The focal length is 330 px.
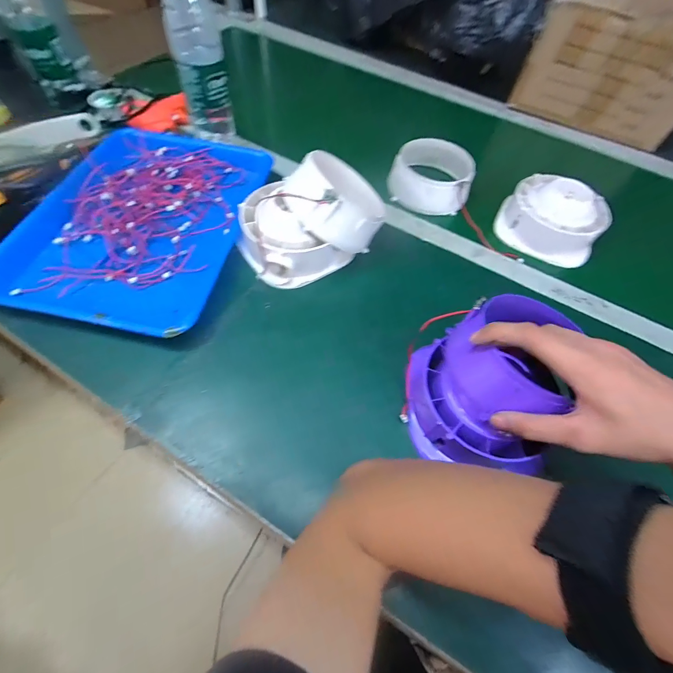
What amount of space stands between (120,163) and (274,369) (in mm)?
392

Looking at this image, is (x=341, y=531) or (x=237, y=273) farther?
(x=237, y=273)

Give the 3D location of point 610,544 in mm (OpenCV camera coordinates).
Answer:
(91, 69, 110)

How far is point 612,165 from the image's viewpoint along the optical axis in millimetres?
665

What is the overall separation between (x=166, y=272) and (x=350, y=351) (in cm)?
24.2

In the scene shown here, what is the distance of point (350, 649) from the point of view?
17.1 cm

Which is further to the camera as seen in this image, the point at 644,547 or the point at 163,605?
the point at 163,605

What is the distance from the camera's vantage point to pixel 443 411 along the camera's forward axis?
11.92 inches

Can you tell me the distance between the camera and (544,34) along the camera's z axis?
1.942 feet

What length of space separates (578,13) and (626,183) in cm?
32.3

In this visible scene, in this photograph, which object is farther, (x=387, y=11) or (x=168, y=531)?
(x=168, y=531)

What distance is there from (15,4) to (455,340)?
79.3 cm

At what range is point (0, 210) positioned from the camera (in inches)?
17.61

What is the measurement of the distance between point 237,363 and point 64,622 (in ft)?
3.716

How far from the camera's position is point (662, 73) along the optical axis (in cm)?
54.8

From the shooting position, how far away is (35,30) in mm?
522

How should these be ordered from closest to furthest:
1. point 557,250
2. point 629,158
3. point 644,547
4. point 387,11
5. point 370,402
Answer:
point 644,547, point 370,402, point 557,250, point 629,158, point 387,11

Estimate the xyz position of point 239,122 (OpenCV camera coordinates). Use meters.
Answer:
(-0.296, -0.654, 1.020)

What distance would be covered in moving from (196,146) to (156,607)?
1.327 metres

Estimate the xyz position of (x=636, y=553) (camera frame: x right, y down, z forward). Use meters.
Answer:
(0.097, 0.070, 0.109)

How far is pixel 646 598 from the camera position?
0.101 meters

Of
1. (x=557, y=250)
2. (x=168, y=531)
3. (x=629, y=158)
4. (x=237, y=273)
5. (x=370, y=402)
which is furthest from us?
(x=168, y=531)

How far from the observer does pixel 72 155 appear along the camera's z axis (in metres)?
0.486
